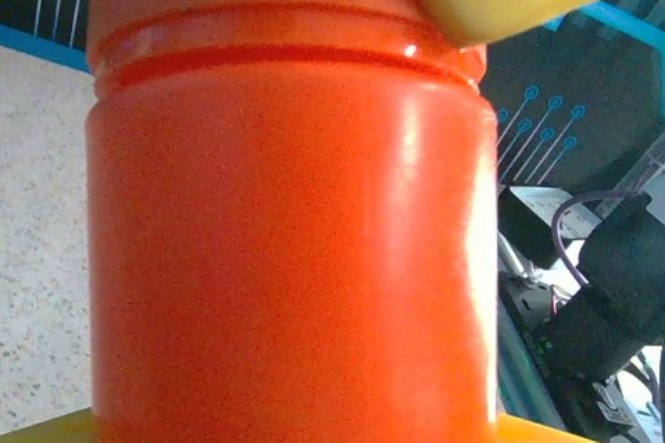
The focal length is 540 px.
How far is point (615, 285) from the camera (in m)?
0.40
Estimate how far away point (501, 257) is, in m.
0.58
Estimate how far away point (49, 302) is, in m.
0.31
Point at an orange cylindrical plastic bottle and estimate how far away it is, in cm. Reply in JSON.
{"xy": [293, 138], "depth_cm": 5.0}
